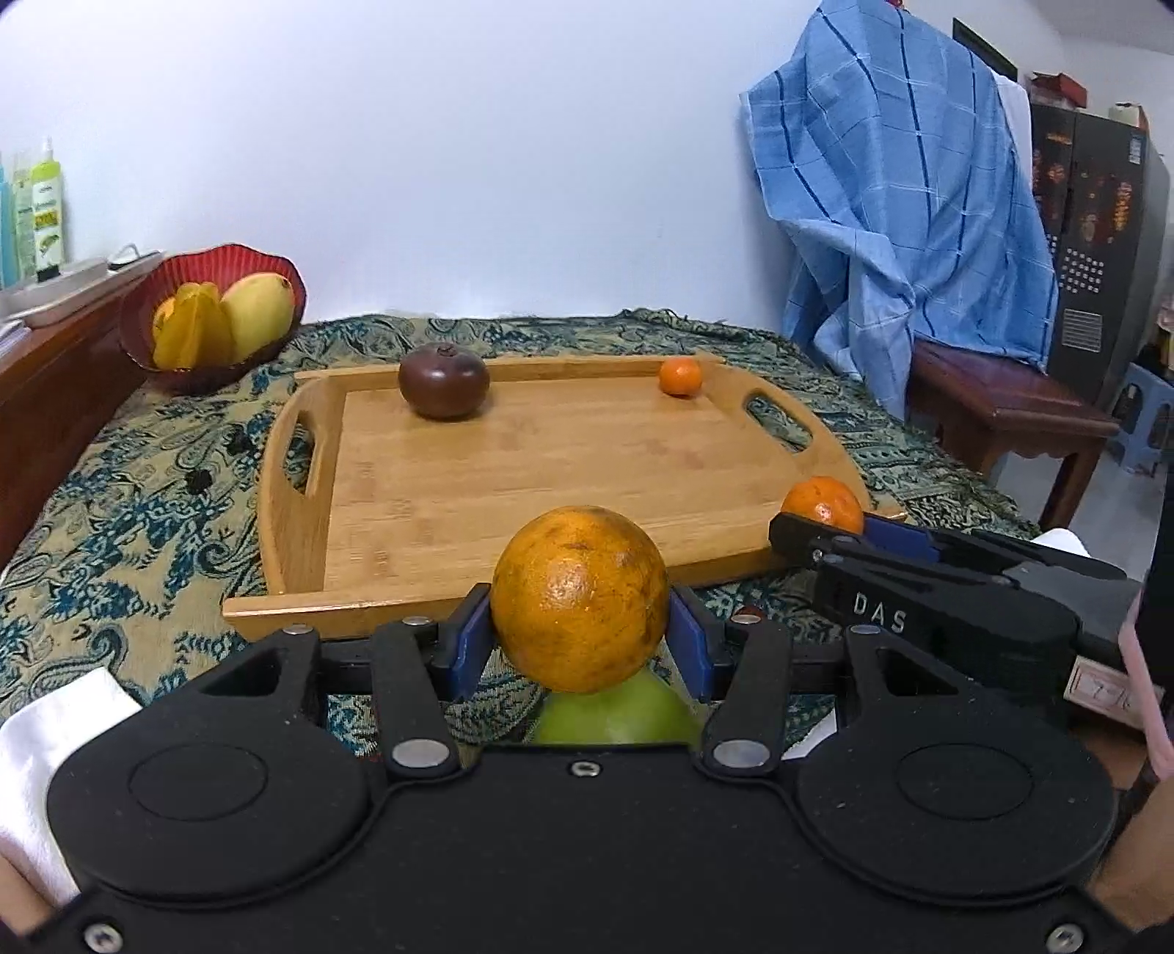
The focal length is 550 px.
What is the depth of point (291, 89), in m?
0.526
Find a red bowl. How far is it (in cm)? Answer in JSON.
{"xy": [226, 263], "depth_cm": 52.5}
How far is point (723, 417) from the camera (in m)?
0.437
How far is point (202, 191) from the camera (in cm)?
55.2
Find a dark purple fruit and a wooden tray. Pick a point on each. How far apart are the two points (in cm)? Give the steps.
Dark purple fruit: at (442, 379), depth: about 36.6 cm
Wooden tray: at (409, 508), depth: about 29.8 cm
Offset in the image plane: about 8.3 cm
Depth offset = 36.6 - 29.8 = 6.8 cm
Straight-line distance = sqrt(offset in the image plane^2 + depth offset^2) = sqrt(8.3^2 + 6.8^2) = 10.7 cm
